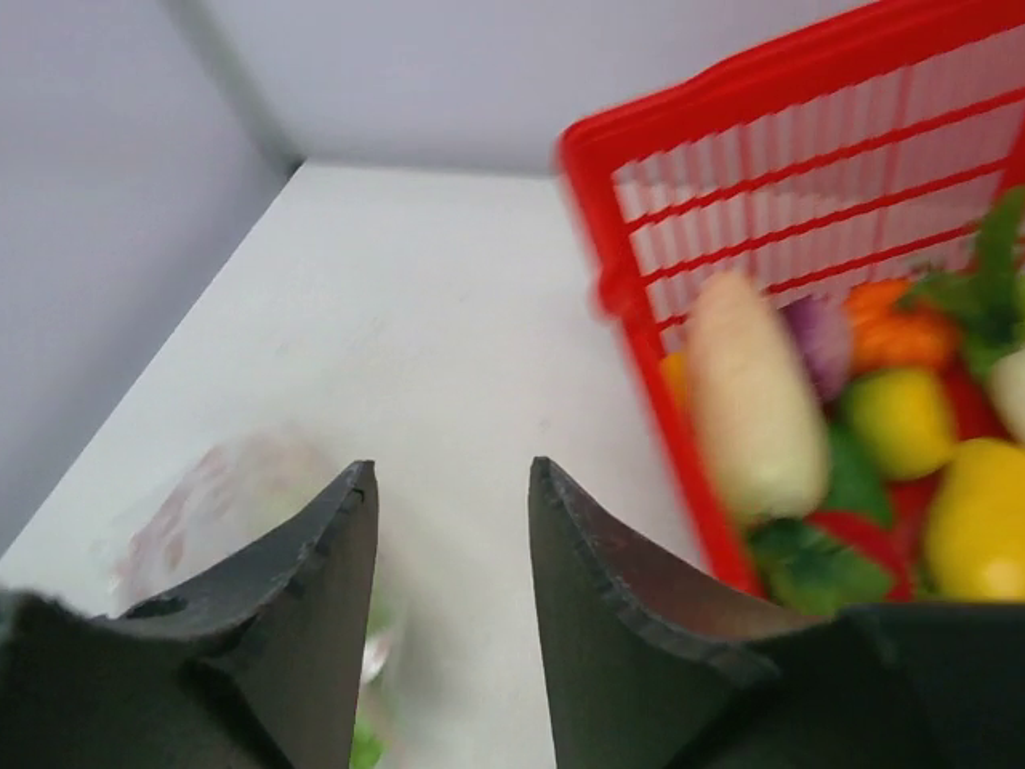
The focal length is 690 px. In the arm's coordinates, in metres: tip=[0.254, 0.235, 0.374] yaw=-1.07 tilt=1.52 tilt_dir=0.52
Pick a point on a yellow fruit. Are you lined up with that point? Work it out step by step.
Yellow fruit: pixel (1001, 516)
Spot straight below the gripper: (636, 733)
Offset right in the image: about 0.219 m
Offset up in the image: about 0.086 m
Image right, in the arm's axes = (cos(yaw), sin(yaw)) = (cos(-1.07), sin(-1.07)) = (0.480, -0.877)
Image up, in the arm's axes = (-sin(yaw), cos(yaw)) = (0.877, 0.480)
Move = offset right * image right + offset up * image up = 0.219 * (0.480, -0.877) + 0.086 * (0.877, 0.480) = (0.181, -0.151) m
New position = tip + move = (0.254, 0.235) + (0.181, -0.151) = (0.435, 0.084) m
Length of the move = sqrt(0.181^2 + (-0.151)^2) = 0.236 m
Lined up (within 0.02 m)? 0.236 >= 0.02, so no
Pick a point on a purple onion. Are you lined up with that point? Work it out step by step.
Purple onion: pixel (817, 321)
Spot straight below the gripper: (636, 733)
Offset right in the image: about 0.159 m
Offset up in the image: about 0.216 m
Image right, in the arm's axes = (cos(yaw), sin(yaw)) = (cos(-1.07), sin(-1.07)) = (0.480, -0.877)
Image up, in the arm's axes = (-sin(yaw), cos(yaw)) = (0.877, 0.480)
Move = offset right * image right + offset up * image up = 0.159 * (0.480, -0.877) + 0.216 * (0.877, 0.480) = (0.266, -0.036) m
New position = tip + move = (0.254, 0.235) + (0.266, -0.036) = (0.520, 0.199) m
Length of the move = sqrt(0.266^2 + (-0.036)^2) = 0.268 m
Lined up (within 0.02 m)? 0.268 >= 0.02, so no
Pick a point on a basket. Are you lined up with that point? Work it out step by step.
Basket: pixel (812, 169)
Spot straight below the gripper: (636, 733)
Offset right in the image: about 0.171 m
Offset up in the image: about 0.283 m
Image right, in the arm's axes = (cos(yaw), sin(yaw)) = (cos(-1.07), sin(-1.07)) = (0.480, -0.877)
Image up, in the arm's axes = (-sin(yaw), cos(yaw)) = (0.877, 0.480)
Move = offset right * image right + offset up * image up = 0.171 * (0.480, -0.877) + 0.283 * (0.877, 0.480) = (0.330, -0.014) m
New position = tip + move = (0.254, 0.235) + (0.330, -0.014) = (0.584, 0.221) m
Length of the move = sqrt(0.330^2 + (-0.014)^2) = 0.330 m
Lined up (within 0.02 m)? 0.330 >= 0.02, so no
